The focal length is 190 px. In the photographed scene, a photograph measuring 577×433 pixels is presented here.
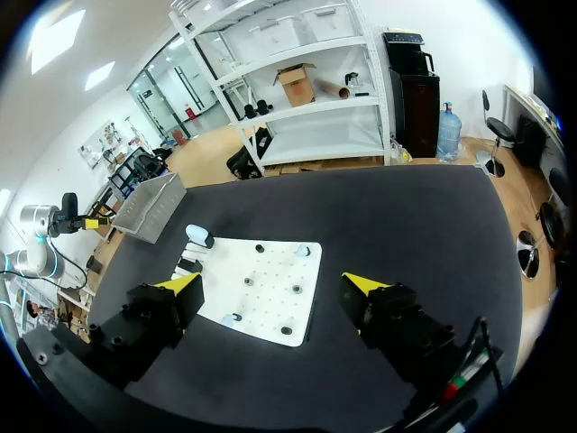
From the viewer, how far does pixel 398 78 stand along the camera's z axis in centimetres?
87.6

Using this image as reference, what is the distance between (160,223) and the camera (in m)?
0.497

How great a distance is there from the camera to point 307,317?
22.2 centimetres

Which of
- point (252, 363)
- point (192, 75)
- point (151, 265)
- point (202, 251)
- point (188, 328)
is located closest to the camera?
point (252, 363)

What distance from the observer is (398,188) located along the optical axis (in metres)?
0.298

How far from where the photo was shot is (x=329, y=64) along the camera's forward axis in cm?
119.0

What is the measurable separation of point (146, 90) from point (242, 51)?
3342 mm

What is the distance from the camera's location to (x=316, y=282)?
0.254 m

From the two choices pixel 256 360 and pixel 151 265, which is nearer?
pixel 256 360

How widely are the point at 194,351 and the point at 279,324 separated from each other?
0.539 feet

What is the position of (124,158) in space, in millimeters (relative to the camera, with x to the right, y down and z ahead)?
(-3418, -1170, 3145)

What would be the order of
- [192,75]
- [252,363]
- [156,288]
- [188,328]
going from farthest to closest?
[192,75], [188,328], [252,363], [156,288]

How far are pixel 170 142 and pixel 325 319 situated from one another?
4.873 m

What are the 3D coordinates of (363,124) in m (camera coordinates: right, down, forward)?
(0.797, -0.791, 1.509)

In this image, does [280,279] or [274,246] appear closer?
[280,279]

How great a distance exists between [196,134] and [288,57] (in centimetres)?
373.4

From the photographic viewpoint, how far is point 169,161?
3664 mm

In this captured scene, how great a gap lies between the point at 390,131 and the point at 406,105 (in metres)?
0.478

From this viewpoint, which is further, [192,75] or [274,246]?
[192,75]

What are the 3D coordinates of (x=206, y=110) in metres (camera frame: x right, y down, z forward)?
(-1.501, -2.130, 3.470)

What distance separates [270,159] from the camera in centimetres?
168.7

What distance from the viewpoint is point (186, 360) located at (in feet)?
0.731

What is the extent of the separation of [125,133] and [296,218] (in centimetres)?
480.5
